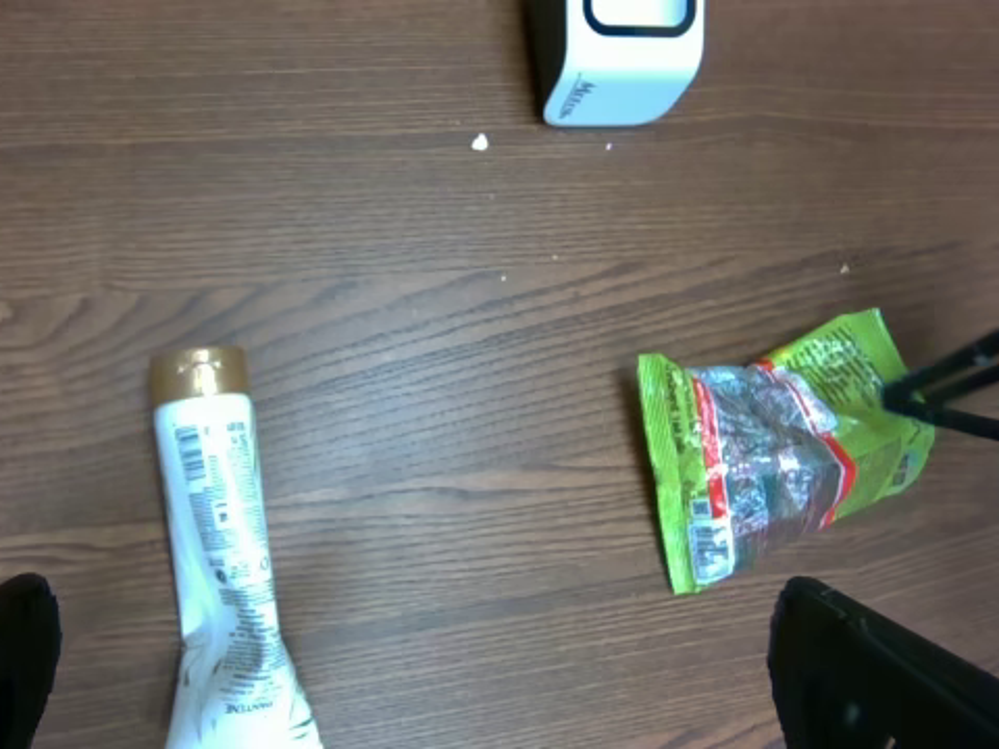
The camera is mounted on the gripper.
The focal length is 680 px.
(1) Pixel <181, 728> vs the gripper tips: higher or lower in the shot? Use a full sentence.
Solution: In the shot, pixel <181, 728> appears lower than the gripper tips.
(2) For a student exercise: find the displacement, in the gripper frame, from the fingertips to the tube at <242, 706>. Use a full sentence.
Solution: For the jaws to reach the tube at <242, 706>, they need to travel 7.3 cm to the left, 19.6 cm down and 13.7 cm forward.
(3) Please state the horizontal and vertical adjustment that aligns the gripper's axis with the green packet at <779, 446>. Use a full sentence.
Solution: The gripper should go 21.3 cm to the right and 13.2 cm down.
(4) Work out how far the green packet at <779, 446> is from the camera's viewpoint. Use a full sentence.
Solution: From the lens, the green packet at <779, 446> is about 38.3 cm away.
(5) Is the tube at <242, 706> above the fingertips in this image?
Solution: No.
